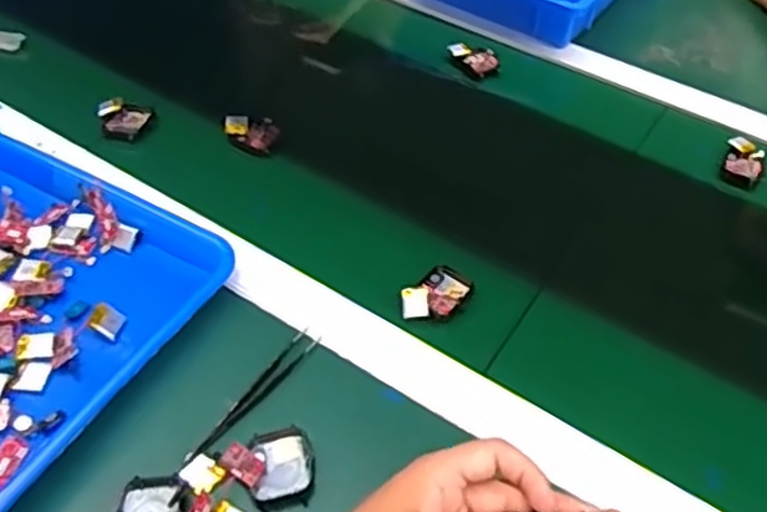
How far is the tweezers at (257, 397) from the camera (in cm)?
49.5
